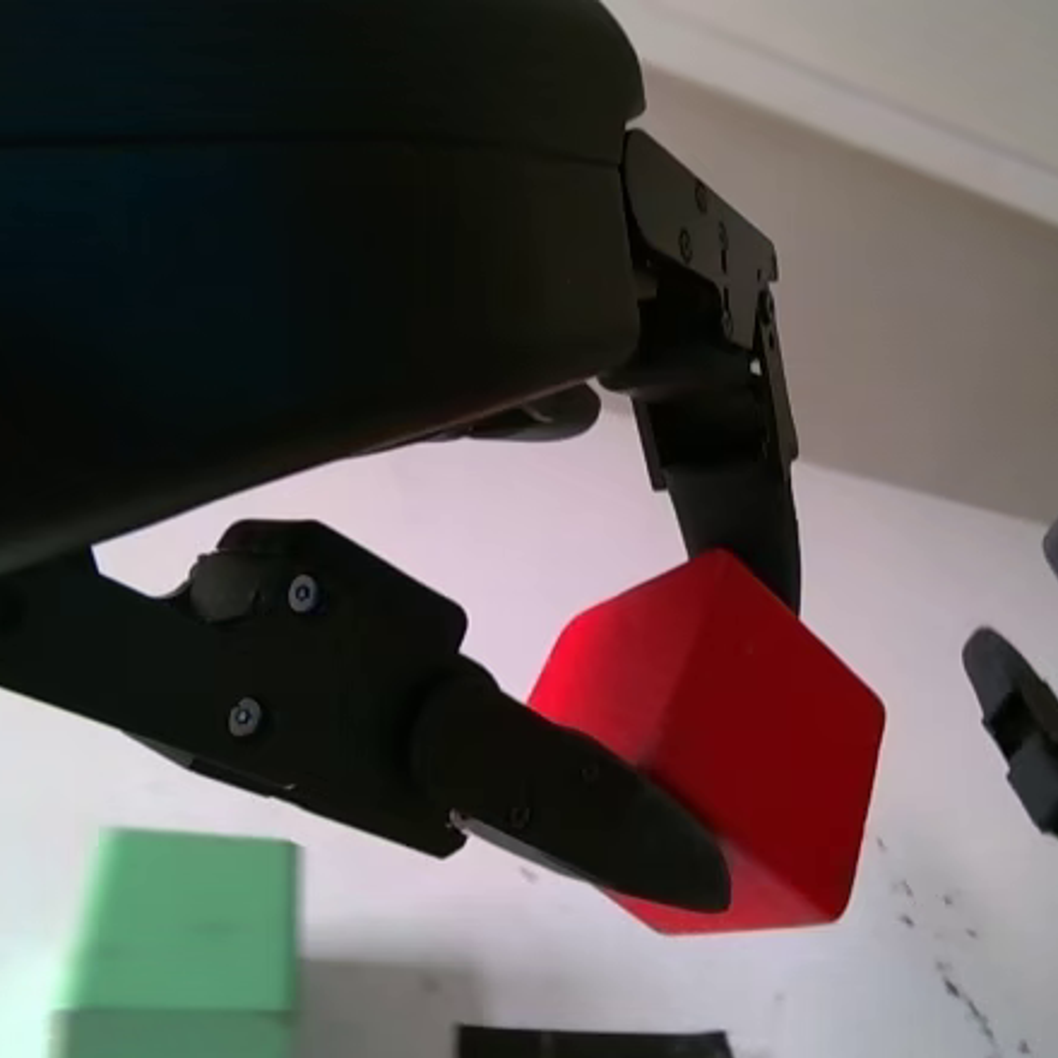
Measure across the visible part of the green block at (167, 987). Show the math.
True size ≈ 4.3 cm
Endpoints: (65, 980), (297, 996)
Size in the image = √((297 − 65)² + (996 − 980)²) = 233 px
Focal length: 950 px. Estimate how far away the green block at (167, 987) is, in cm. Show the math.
Distance = focal length × true size / size in the image = 950 × 4.3 / 233 = 17.5 cm
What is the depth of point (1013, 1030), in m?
0.32
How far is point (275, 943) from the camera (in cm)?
19.6
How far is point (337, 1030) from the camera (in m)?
0.23
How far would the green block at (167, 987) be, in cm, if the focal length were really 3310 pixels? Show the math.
Distance = focal length × true size / size in the image = 3310 × 4.3 / 233 = 61.1 cm
